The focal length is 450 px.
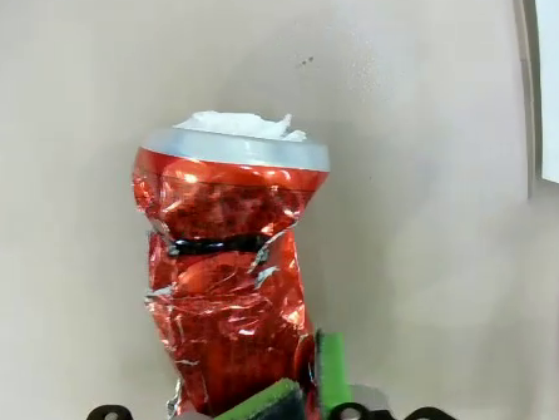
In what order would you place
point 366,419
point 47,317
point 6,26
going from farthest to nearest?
point 47,317 → point 6,26 → point 366,419

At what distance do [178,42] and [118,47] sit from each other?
0.067 ft

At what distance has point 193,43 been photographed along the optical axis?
138 millimetres

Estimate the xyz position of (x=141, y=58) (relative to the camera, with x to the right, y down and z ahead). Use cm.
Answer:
(-4.5, -5.0, 13.8)

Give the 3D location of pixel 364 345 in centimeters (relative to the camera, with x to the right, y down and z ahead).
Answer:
(3.3, 5.3, 17.1)

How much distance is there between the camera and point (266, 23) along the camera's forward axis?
13.7cm

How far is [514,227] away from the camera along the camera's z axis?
0.521 feet

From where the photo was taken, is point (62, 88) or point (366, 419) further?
point (62, 88)

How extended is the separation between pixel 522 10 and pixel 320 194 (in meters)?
0.099

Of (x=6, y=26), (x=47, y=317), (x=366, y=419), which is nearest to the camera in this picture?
(x=366, y=419)

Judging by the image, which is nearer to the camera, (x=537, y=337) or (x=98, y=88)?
(x=98, y=88)

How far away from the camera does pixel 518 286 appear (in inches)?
6.53

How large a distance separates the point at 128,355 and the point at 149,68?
10.9cm

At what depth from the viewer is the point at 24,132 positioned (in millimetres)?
143

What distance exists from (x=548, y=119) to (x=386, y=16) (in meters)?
0.065

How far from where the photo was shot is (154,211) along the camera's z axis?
10.6 cm

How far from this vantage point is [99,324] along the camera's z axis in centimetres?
16.4

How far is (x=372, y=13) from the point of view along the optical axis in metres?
0.137

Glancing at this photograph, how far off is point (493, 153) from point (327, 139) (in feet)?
0.199

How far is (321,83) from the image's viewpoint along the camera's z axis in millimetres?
143

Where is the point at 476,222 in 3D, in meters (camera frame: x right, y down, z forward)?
(0.073, 0.004, 0.158)

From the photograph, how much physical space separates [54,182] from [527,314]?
0.636 ft

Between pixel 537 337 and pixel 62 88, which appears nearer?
pixel 62 88
